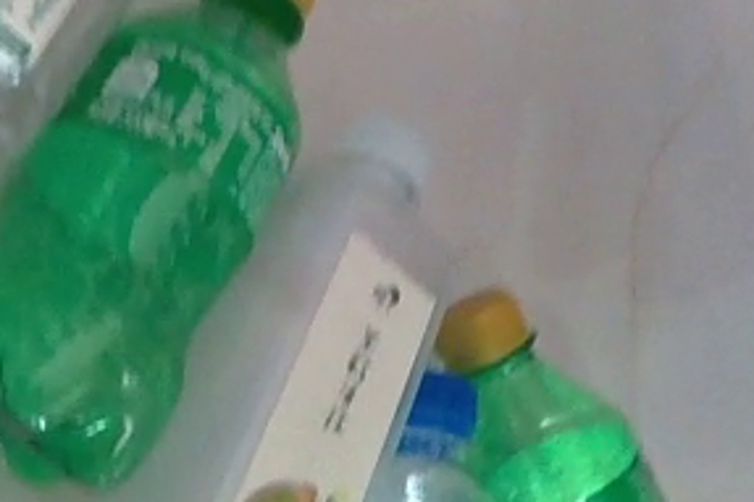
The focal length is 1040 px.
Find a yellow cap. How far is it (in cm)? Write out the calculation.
Pixel: (487, 329)
Edge pixels: (463, 298), (495, 361)
Span in pixels = sqrt((495 - 463)^2 + (361 - 298)^2) = 71 px
True span: about 2.2 cm
Distance from the camera = focal length * true span / span in pixels = 1040 * 2.2 / 71 = 32.2 cm
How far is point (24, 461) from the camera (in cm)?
23.1
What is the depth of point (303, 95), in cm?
35.0
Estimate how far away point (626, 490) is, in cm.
31.3
